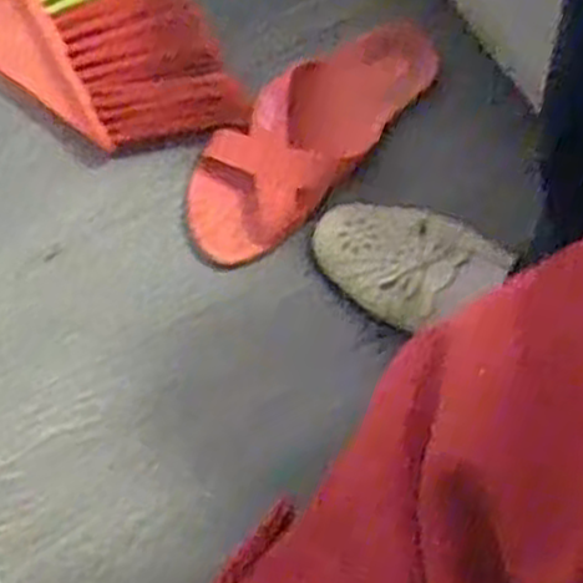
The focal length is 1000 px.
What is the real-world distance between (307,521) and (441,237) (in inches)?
17.33

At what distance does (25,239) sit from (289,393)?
0.220m

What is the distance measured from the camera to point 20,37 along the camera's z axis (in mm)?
715

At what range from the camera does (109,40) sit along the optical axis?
69.2cm

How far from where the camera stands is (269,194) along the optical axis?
0.693 meters

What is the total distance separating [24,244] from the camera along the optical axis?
28.05 inches

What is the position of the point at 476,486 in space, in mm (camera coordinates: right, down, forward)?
(44, 46, 239)

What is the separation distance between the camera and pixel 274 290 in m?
0.694

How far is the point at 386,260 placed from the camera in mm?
670

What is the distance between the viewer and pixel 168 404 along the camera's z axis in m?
0.685

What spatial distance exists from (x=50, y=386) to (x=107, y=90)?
21.1 cm

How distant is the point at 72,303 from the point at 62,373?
50mm

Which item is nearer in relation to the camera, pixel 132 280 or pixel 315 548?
pixel 315 548

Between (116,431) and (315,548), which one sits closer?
(315,548)

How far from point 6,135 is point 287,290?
0.238 m

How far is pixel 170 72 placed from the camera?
2.224ft

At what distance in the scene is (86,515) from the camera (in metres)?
0.666

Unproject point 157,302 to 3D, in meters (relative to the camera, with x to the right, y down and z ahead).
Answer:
(-0.095, 0.007, 0.704)

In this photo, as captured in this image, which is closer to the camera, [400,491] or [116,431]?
[400,491]

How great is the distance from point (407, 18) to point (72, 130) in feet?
0.913

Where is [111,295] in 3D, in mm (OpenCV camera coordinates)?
(-128, 3, 706)
